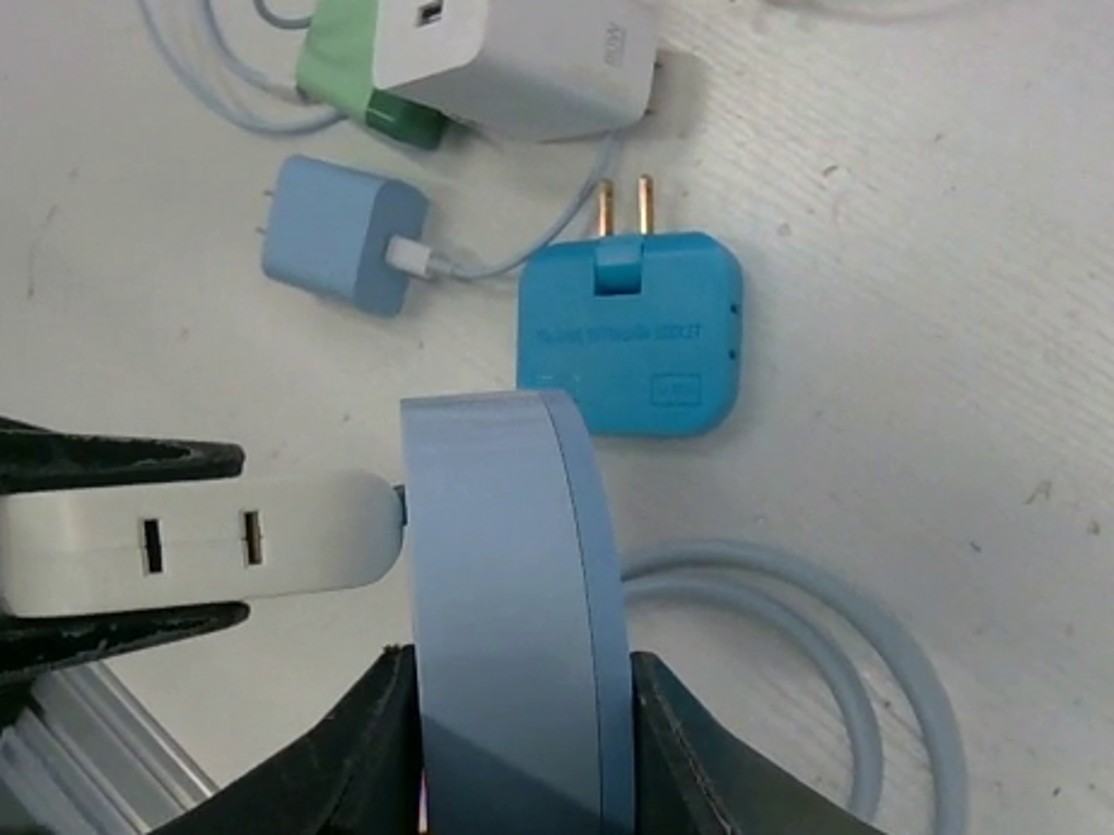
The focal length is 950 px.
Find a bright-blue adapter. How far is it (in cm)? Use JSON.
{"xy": [630, 339], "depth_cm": 26.7}
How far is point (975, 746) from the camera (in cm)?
25.0
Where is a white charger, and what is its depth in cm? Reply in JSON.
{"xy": [507, 39], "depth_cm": 22.3}
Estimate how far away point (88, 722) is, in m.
0.417
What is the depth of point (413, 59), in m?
0.241
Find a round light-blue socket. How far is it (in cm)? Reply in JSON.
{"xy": [507, 691], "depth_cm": 12.0}
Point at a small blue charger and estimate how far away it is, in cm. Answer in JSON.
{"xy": [338, 230], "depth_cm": 29.6}
